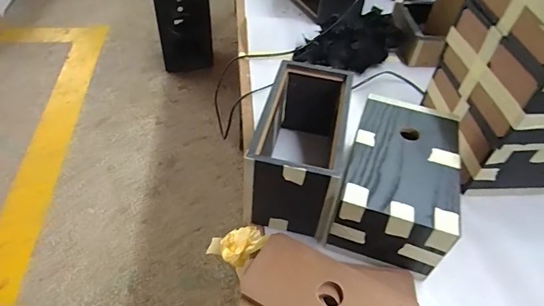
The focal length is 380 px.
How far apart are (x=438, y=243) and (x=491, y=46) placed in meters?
0.281

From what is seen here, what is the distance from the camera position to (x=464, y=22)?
573mm

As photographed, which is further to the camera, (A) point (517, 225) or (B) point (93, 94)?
(B) point (93, 94)

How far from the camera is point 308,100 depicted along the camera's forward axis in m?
0.610

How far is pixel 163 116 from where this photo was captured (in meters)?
1.705

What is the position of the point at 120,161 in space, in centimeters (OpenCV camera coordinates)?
(-61.3, 3.4, 152.7)

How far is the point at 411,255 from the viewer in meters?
0.457

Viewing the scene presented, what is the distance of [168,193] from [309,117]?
3.059ft

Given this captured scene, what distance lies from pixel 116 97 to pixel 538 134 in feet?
5.648

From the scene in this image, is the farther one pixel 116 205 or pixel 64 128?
pixel 64 128

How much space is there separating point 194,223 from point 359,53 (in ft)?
2.848

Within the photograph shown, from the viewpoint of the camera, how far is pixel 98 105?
5.778 feet

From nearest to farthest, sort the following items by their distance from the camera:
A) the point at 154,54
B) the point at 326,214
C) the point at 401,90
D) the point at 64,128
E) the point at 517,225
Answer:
1. the point at 326,214
2. the point at 517,225
3. the point at 401,90
4. the point at 64,128
5. the point at 154,54

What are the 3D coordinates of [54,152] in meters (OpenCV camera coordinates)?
(-0.919, -0.001, 1.590)

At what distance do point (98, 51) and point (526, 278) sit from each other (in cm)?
212.2

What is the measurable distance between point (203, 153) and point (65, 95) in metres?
0.796

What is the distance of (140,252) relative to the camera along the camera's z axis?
1286mm

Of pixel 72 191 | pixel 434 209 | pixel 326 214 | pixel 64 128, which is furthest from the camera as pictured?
pixel 64 128

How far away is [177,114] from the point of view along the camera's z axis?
1712 millimetres

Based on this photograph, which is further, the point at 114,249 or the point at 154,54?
the point at 154,54

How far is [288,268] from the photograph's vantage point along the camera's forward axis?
444mm

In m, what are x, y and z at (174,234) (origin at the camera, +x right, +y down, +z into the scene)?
(-0.340, 0.284, 1.314)

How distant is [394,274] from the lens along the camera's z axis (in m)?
0.459
